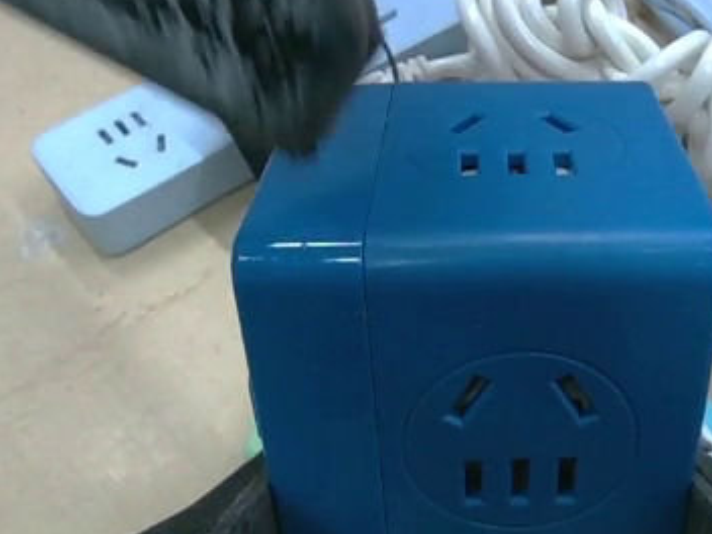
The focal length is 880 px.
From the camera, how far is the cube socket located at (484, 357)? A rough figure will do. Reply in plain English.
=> Approximately 0.10 m.
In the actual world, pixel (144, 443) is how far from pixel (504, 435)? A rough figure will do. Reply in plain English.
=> Around 0.20 m.
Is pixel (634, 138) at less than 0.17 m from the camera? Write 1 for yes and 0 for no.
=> 1
